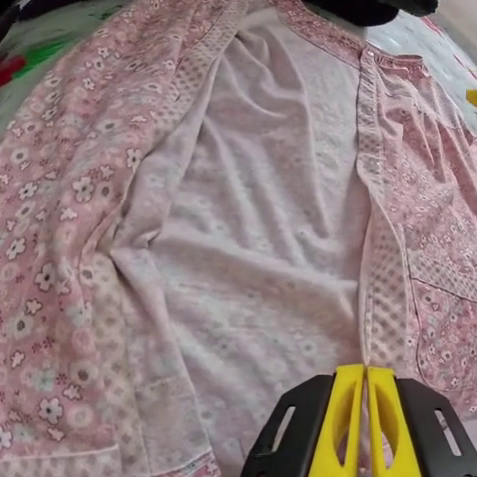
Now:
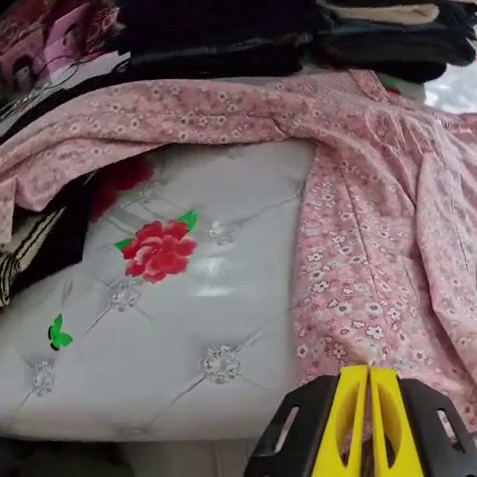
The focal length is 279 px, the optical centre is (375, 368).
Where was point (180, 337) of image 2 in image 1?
out of view
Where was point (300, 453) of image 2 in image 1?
on the gripper
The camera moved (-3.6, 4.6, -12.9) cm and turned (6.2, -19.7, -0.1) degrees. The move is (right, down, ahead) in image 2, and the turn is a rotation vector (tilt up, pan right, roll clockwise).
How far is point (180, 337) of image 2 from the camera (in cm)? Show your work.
Match in image 1: out of view, so can't triangulate
Estimated depth ≈ 22.5 cm
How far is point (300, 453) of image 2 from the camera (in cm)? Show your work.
Match in image 1: it moves with the camera, so can't triangulate
Estimated depth ≈ 7.9 cm
